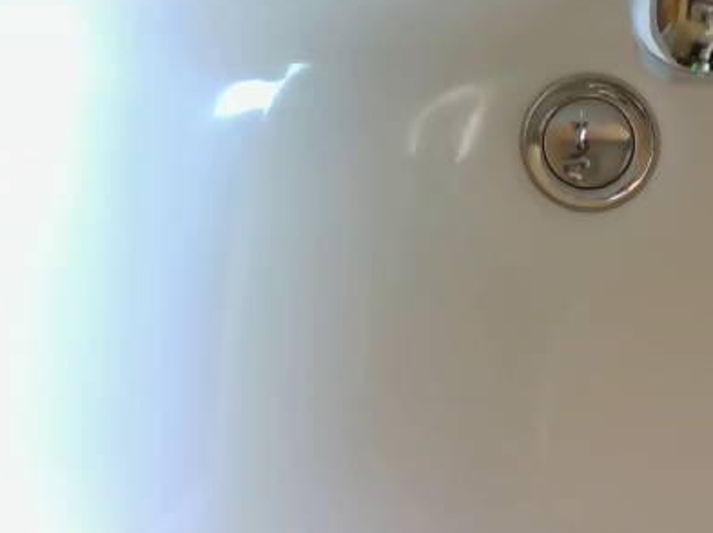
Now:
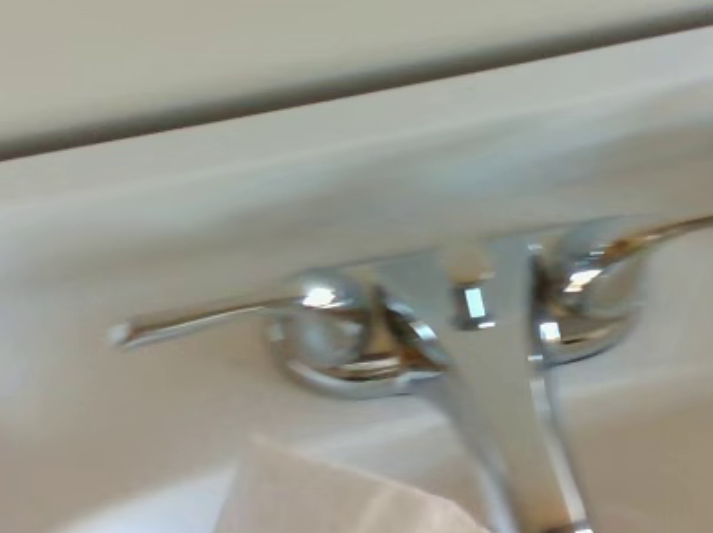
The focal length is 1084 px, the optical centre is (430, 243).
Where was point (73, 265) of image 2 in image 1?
out of view
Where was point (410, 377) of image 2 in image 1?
out of view
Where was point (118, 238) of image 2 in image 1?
out of view
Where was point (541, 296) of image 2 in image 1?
out of view
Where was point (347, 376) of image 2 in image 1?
out of view
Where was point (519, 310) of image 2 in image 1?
out of view
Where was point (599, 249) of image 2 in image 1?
out of view
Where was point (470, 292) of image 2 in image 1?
out of view
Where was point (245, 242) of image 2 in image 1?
out of view
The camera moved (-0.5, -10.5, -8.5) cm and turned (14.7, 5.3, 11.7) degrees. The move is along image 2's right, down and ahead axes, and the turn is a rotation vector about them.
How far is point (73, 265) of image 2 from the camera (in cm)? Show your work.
Same point in image 1: out of view, so can't triangulate
Depth: about 40.5 cm
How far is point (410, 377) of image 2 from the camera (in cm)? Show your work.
Same point in image 1: out of view, so can't triangulate
Depth: about 38.8 cm
